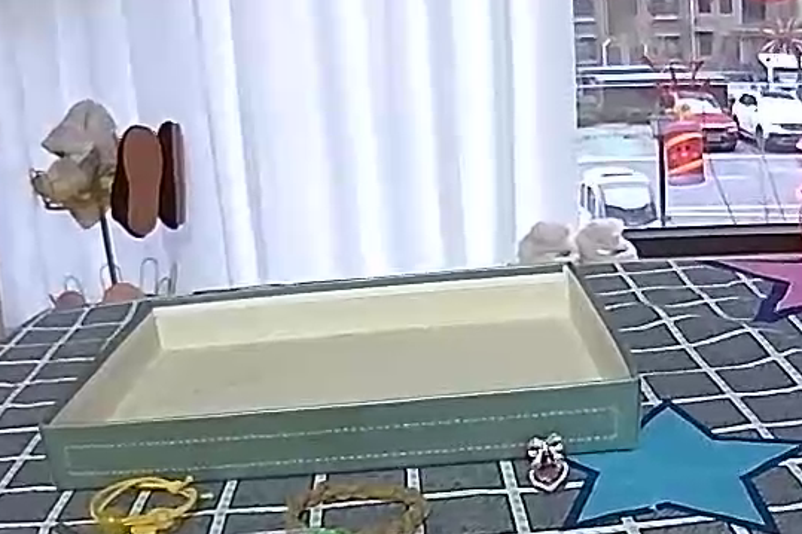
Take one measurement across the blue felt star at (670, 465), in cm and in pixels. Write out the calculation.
Physical size: about 9.1 cm
Endpoints: (573, 463), (769, 468)
Size in pixels = sqrt((769 - 573)^2 + (468 - 463)^2) = 196 px
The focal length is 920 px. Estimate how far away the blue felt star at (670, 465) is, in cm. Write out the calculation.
Distance = focal length * physical size / size in pixels = 920 * 9.1 / 196 = 42.7 cm
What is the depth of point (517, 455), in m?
0.428
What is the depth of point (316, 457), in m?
0.425
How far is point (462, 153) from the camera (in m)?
2.066
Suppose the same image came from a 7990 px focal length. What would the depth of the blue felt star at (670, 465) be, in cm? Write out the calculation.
Distance = focal length * physical size / size in pixels = 7990 * 9.1 / 196 = 371.0 cm
